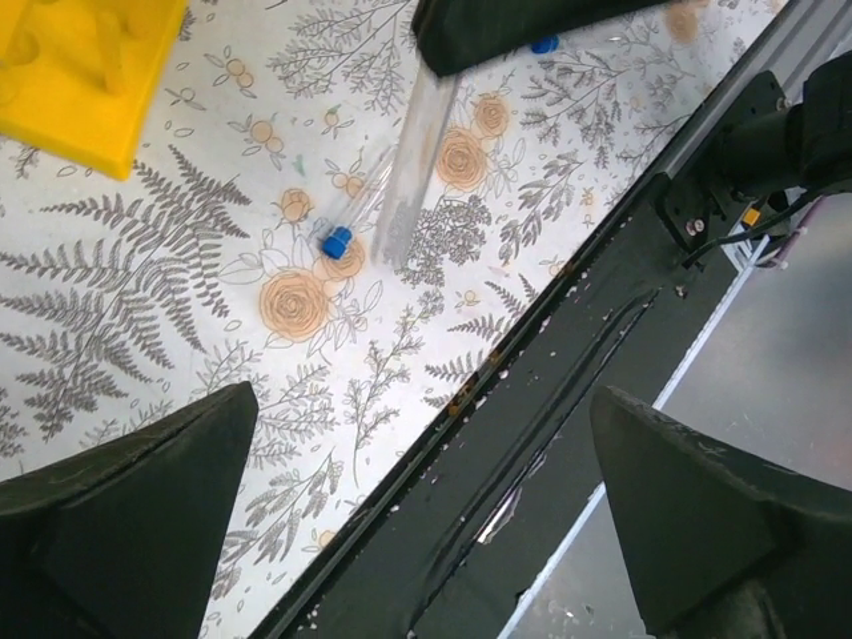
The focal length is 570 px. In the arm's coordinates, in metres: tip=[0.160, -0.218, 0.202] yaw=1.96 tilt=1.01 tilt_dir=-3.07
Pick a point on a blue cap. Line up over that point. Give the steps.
Blue cap: at (333, 246)
Where the gripper would land: (268, 377)
Error right in the image: about 0.033 m
Error up in the image: about 0.074 m
Image right, in the arm's axes = (cos(yaw), sin(yaw)) = (cos(1.96), sin(1.96)) = (-0.379, 0.925)
Image up, in the arm's axes = (-sin(yaw), cos(yaw)) = (-0.925, -0.379)
Move = error right * image right + error up * image up = 0.033 * (-0.379, 0.925) + 0.074 * (-0.925, -0.379) = (-0.081, 0.002) m
Goal = tip + move = (0.160, -0.218) + (-0.081, 0.002) = (0.079, -0.216) m
Distance to move = sqrt((-0.081)^2 + 0.002^2) = 0.081 m
Already lined up (within 0.02 m)? 0.081 >= 0.02, so no
